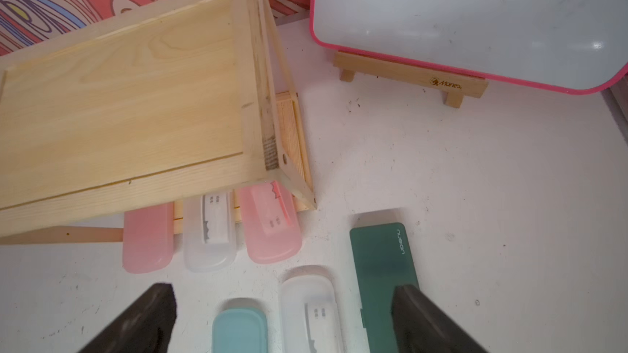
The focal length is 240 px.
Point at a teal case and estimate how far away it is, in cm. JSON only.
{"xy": [239, 327], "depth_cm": 32.7}
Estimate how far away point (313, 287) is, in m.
0.320
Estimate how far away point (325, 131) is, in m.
0.391
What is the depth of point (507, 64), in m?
0.290
